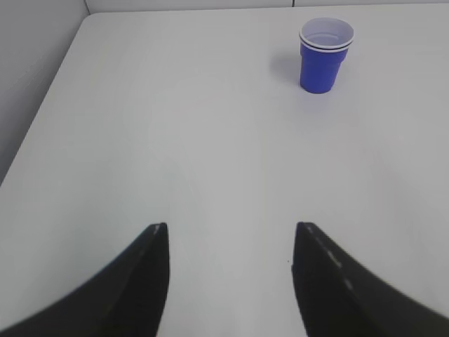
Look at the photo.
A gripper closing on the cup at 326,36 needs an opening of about 58 mm.
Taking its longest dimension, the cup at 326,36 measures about 102 mm.
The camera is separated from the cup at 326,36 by 495 mm.
